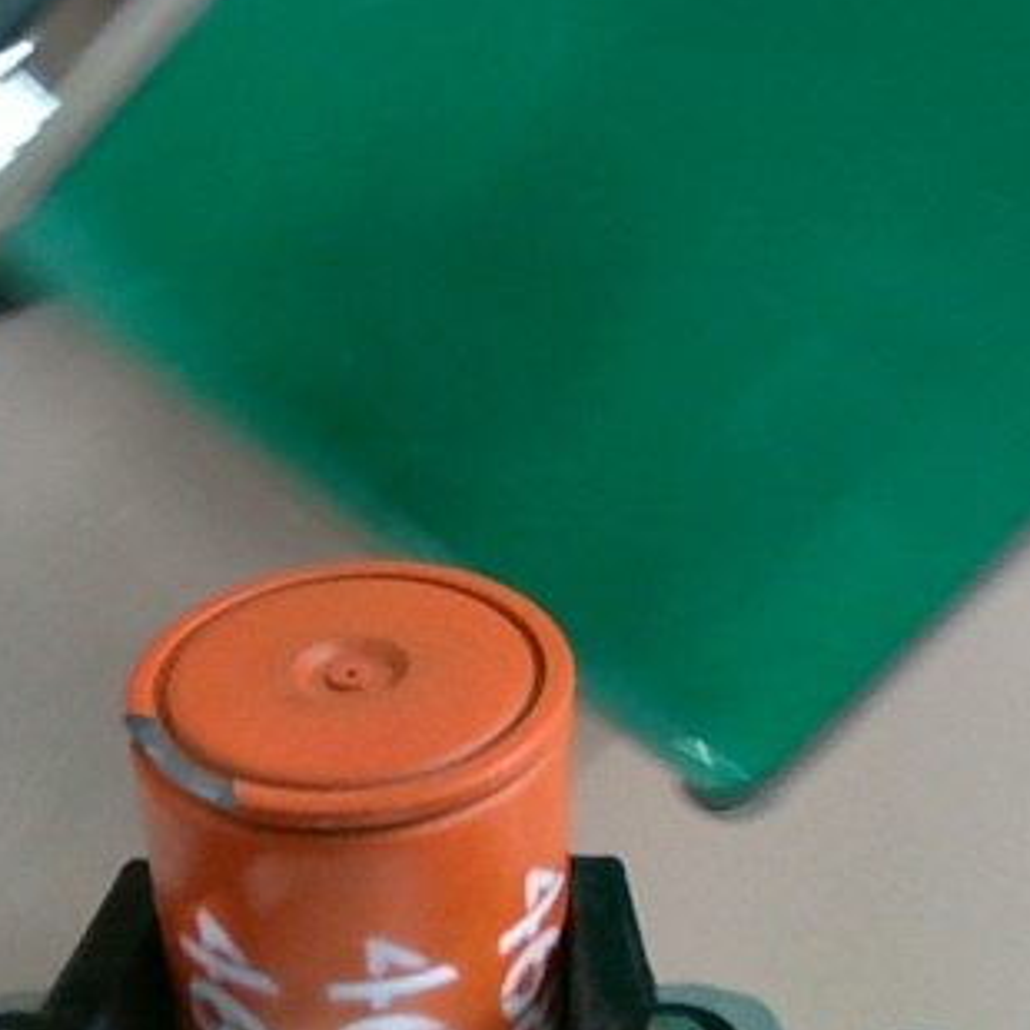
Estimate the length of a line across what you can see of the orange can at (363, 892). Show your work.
True span ≈ 4.0 cm
Opposite edges: (154, 892), (566, 892)
Apparent span = 566 − 154 = 412 px
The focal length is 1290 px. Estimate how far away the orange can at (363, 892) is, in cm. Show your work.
Depth = focal length × true span / apparent span = 1290 × 4.0 / 412 = 12.5 cm
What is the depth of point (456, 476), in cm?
19.1
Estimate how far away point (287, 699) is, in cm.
11.8
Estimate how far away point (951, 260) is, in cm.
19.1
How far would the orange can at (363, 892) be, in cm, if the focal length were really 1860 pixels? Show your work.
Depth = focal length × true span / apparent span = 1860 × 4.0 / 412 = 18.1 cm
